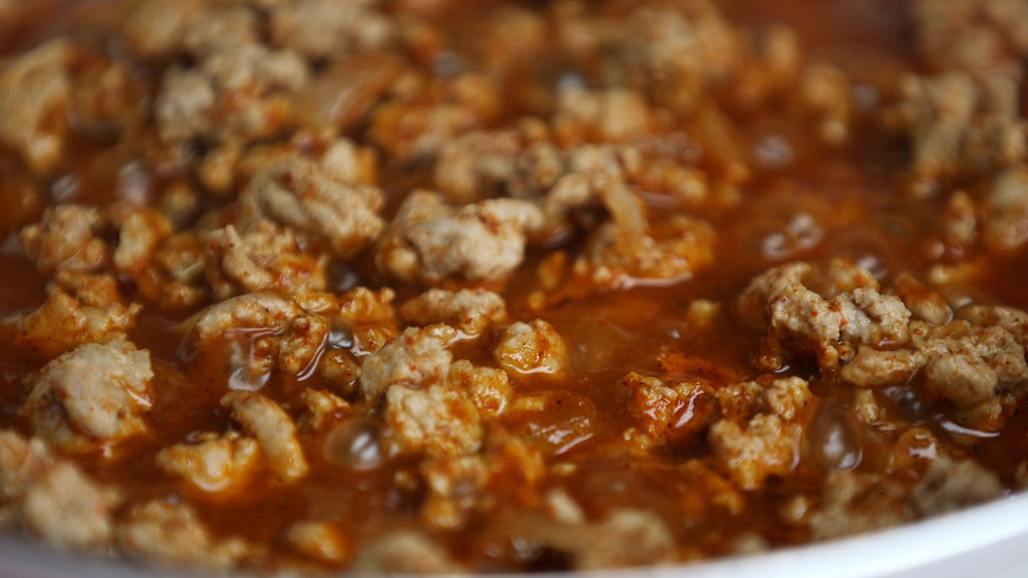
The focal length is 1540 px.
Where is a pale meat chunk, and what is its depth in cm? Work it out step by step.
Location: (820, 313)
Edges: (736, 309), (909, 318)
Apparent size = sqrt((909 - 736)^2 + (318 - 309)^2) = 173 px
Actual size: about 2.4 cm
Depth = focal length * actual size / apparent size = 1540 * 2.4 / 173 = 21.4 cm
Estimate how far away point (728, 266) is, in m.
0.233
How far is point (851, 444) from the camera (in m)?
0.203
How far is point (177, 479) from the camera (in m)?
0.195
